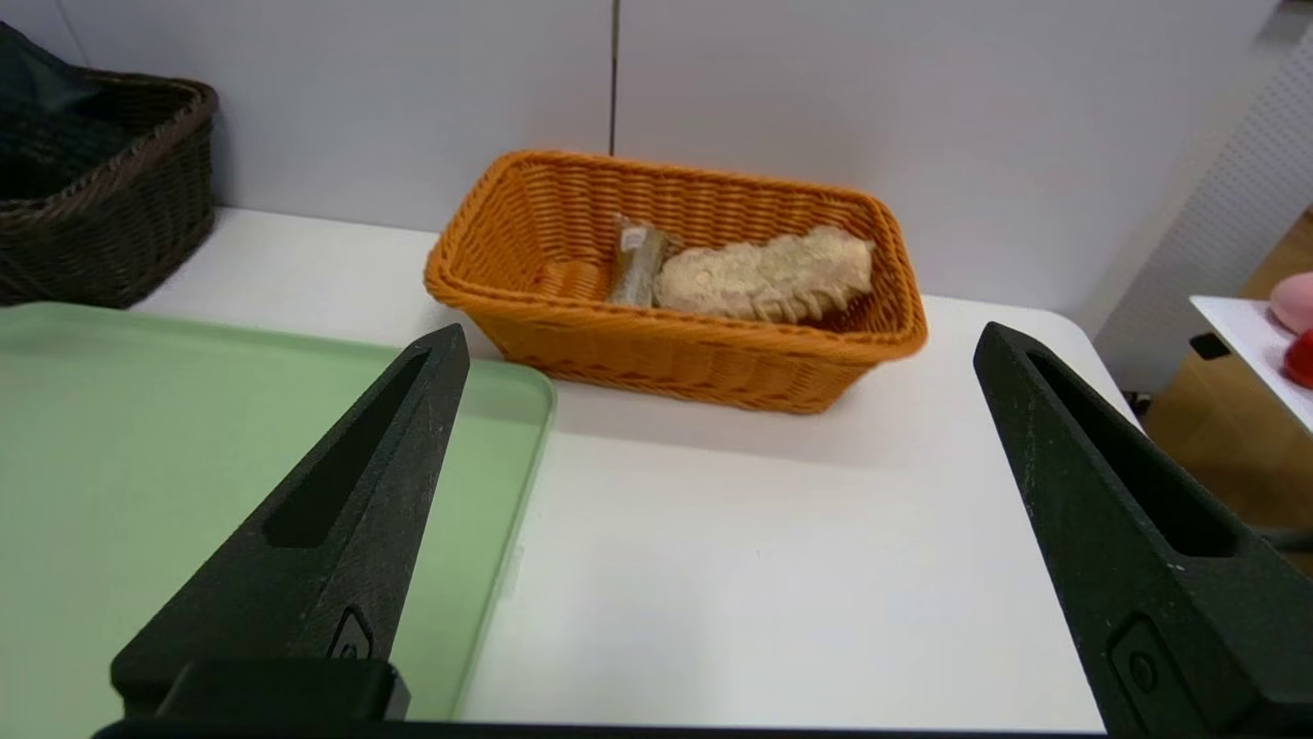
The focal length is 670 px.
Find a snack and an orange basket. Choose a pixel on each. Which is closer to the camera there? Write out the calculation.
Snack: pixel (786, 280), depth ≈ 44.0 cm
Orange basket: pixel (517, 270), depth ≈ 49.5 cm
Compare the depths: 44.0 < 49.5
Closer: snack
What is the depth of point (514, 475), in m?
0.390
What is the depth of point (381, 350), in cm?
44.5
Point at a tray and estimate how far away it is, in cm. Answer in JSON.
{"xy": [166, 412], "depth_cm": 40.2}
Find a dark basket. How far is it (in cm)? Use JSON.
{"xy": [97, 239], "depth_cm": 42.3}
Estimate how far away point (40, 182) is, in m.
0.483
